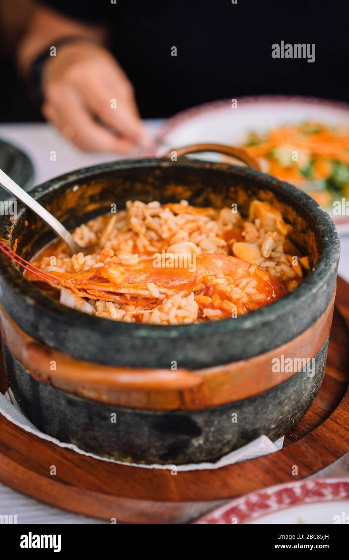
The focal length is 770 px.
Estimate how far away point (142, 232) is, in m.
0.548
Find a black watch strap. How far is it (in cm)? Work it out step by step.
Pixel: (40, 66)
Edge pixels: (30, 94), (69, 36)
Size in the image = √((69 − 30)² + (94 − 36)²) = 70 px
Physical size ≈ 7.5 cm
Distance = focal length × physical size / size in the image = 770 × 7.5 / 70 = 82.5 cm
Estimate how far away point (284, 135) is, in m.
0.799
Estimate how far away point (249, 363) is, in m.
0.444
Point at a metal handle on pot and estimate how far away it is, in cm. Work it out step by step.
Pixel: (219, 149)
Edge pixels: (167, 152), (257, 159)
Size in the image = √((257 − 167)² + (159 − 152)²) = 90 px
Physical size ≈ 6.8 cm
Distance = focal length × physical size / size in the image = 770 × 6.8 / 90 = 58.2 cm
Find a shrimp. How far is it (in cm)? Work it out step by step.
Pixel: (184, 280)
Edge pixels: (30, 278), (283, 289)
Size in the image = √((283 − 30)² + (289 − 278)²) = 253 px
Physical size ≈ 16.3 cm
Distance = focal length × physical size / size in the image = 770 × 16.3 / 253 = 49.6 cm
